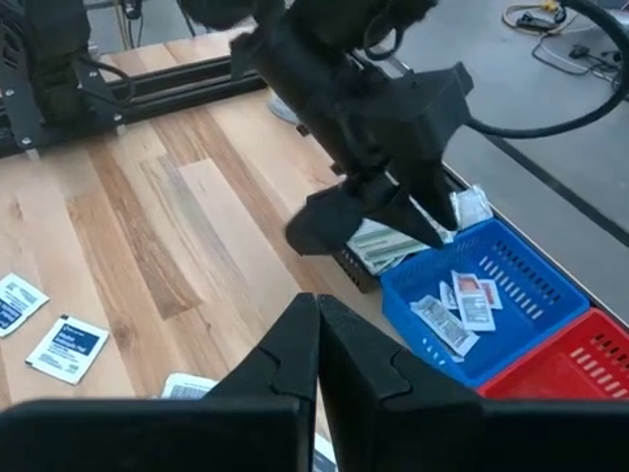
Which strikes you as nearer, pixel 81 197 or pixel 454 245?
pixel 454 245

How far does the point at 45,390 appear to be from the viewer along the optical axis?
32.2 cm

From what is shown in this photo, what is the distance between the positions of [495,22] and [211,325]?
128.59 inches

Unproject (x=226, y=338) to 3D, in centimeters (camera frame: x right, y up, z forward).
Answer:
(-8.0, -9.2, 37.6)

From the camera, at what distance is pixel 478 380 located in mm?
328

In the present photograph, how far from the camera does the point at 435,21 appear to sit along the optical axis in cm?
289.8

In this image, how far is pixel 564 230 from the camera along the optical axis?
5.957 ft

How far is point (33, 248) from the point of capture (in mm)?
401

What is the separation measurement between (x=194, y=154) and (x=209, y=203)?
87 millimetres

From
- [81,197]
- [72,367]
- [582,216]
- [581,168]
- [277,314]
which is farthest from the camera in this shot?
[581,168]

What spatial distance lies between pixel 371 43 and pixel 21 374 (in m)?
0.364

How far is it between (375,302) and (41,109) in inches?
17.19

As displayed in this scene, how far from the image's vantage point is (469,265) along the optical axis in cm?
45.8

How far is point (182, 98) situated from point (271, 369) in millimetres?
571

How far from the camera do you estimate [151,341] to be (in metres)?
0.363

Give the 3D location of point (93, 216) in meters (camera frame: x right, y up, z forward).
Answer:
(-0.237, 0.020, 0.438)

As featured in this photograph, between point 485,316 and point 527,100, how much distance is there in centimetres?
236.8

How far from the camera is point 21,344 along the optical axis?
1.119 ft

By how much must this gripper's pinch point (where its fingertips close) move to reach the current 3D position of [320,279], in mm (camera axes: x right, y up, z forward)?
(5, -25, 323)

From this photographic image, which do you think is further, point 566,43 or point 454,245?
point 566,43

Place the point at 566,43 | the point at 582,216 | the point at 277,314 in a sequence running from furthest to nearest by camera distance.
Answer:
the point at 566,43, the point at 582,216, the point at 277,314

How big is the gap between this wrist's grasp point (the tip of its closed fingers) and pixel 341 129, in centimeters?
20.9

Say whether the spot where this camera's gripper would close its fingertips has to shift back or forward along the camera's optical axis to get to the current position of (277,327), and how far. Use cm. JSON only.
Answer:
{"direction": "back", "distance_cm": 2.5}

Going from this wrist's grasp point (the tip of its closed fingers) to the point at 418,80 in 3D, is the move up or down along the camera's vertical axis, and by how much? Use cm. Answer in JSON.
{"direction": "up", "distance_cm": 11.7}

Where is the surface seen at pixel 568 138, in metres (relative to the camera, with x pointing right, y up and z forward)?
(1.255, 0.486, 2.236)

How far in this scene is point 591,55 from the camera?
108.62 inches

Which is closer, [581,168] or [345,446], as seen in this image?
[345,446]
